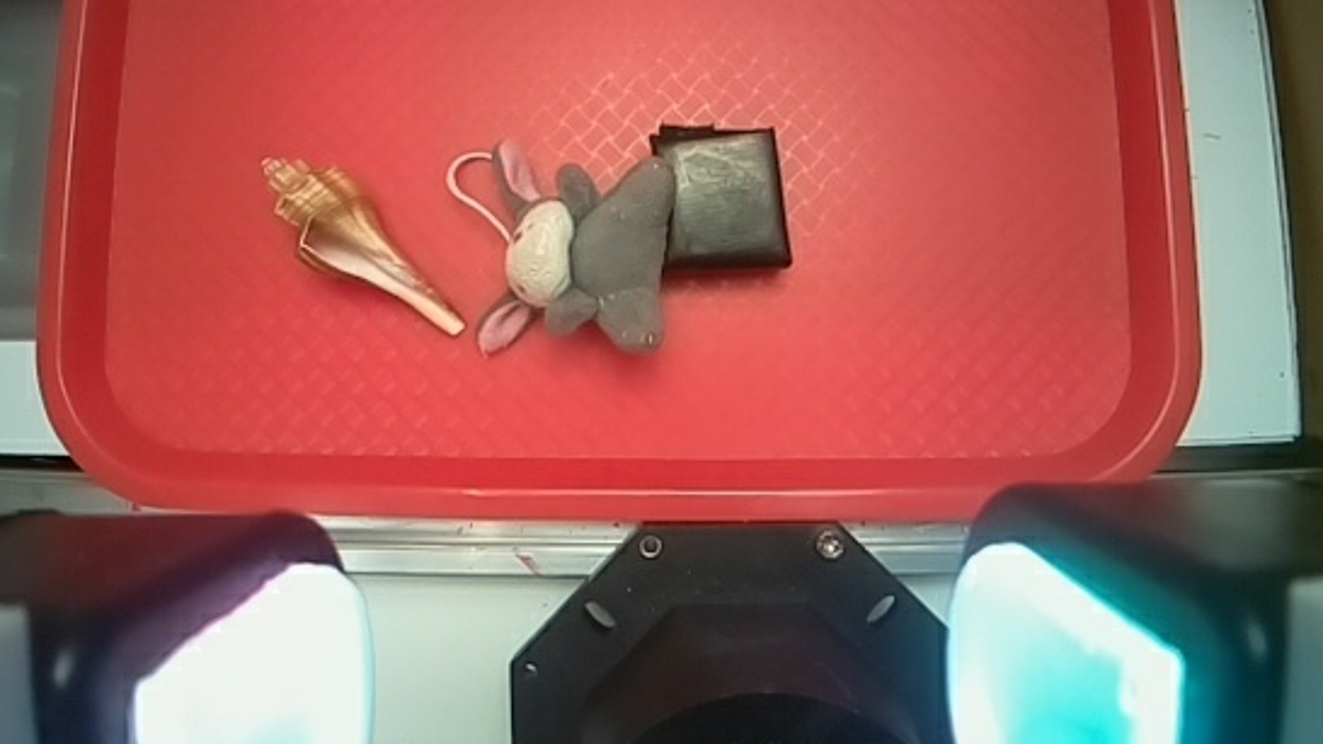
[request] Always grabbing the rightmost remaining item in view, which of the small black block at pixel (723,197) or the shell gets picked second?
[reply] The shell.
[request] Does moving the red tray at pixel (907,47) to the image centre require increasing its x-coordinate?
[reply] No.
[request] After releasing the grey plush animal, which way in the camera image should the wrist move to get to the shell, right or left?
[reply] Left.
